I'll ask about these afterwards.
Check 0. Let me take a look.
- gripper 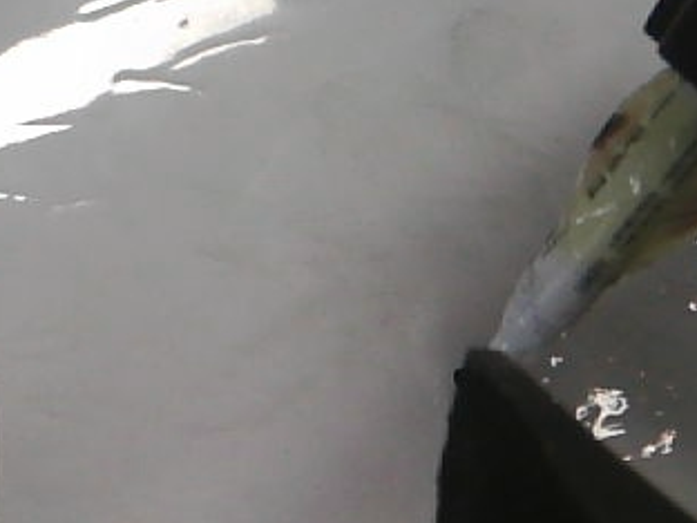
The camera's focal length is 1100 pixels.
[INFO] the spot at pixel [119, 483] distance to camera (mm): 229
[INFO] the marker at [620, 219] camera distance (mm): 229
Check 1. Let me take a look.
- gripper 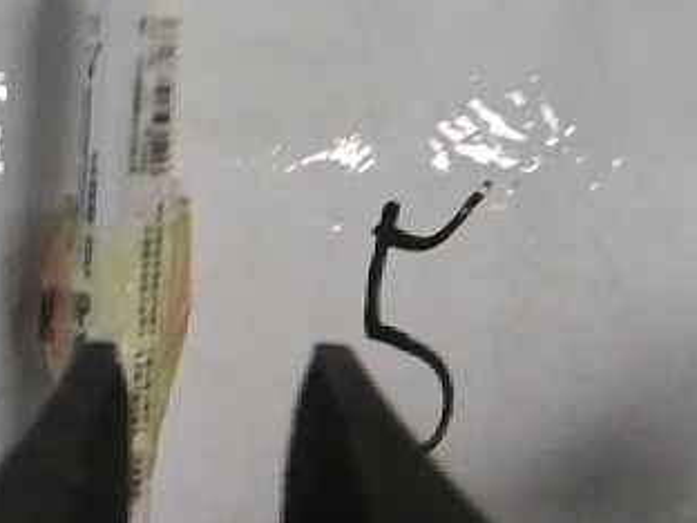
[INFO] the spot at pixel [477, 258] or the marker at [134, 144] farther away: spot at pixel [477, 258]
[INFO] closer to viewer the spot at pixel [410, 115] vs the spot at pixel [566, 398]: spot at pixel [410, 115]
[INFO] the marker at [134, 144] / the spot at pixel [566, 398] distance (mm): 147
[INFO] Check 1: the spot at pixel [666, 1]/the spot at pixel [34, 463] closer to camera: spot at pixel [34, 463]
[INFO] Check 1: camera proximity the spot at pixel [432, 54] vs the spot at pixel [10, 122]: spot at pixel [10, 122]
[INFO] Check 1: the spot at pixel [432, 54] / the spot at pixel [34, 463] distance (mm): 145
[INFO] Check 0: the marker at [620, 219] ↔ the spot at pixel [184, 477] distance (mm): 103
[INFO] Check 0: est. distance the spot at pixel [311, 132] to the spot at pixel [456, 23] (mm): 57
